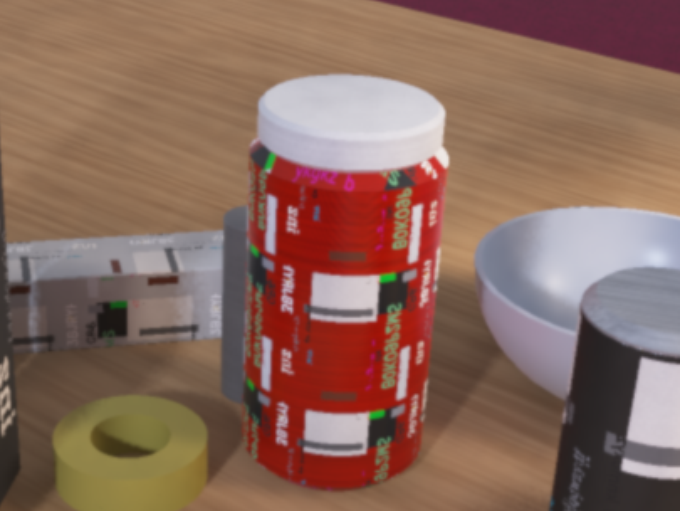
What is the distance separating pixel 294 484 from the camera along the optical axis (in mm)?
538

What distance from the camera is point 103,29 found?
3.612 feet

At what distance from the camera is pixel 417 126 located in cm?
47.8

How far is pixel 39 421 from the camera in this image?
1.867 ft

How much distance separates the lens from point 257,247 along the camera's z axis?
0.503 meters

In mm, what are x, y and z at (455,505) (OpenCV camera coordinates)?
(46, 99, 532)

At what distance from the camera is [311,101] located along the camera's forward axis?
1.630ft

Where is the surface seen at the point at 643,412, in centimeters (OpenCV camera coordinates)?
(8.9, 4.6, 39.4)

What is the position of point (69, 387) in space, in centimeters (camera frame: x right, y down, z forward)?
(-12.1, 5.9, 59.5)

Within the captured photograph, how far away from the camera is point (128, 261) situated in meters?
0.627

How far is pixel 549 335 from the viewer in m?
0.554

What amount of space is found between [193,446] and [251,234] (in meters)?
0.088

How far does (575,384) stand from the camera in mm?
414
